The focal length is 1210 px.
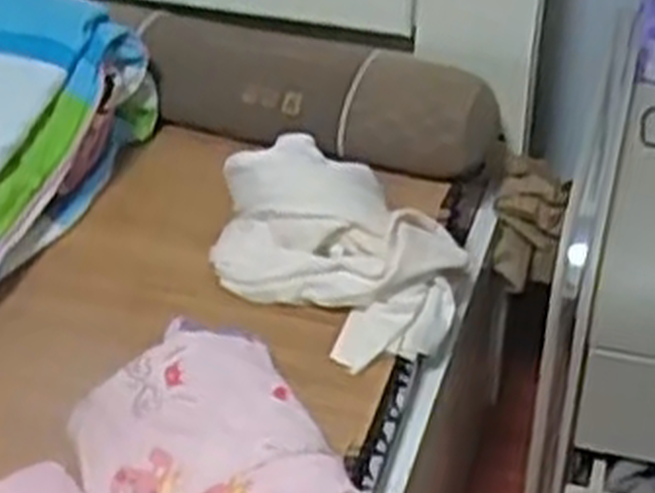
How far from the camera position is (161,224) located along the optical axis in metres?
1.11

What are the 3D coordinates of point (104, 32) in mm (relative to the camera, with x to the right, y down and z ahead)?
(-204, -196, 1106)

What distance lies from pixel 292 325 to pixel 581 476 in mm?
354

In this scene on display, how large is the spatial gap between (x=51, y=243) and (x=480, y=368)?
1.615 feet

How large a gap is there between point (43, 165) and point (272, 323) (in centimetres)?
25.8

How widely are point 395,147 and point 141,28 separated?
279mm

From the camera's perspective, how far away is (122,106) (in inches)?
45.80

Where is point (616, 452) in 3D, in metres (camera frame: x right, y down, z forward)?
(0.271, 0.193, 1.127)

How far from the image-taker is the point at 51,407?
3.110ft

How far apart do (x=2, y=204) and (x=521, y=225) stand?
1.618ft

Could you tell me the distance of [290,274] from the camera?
1.02 meters

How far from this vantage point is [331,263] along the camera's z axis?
1010 mm

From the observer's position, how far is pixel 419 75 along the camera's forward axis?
3.760 ft

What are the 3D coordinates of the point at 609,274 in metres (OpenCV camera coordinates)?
(0.246, 0.025, 1.050)

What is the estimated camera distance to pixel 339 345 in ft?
3.21

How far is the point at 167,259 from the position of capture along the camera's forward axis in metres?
1.07

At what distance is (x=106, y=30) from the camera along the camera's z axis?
1106mm

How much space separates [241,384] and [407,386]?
153 mm
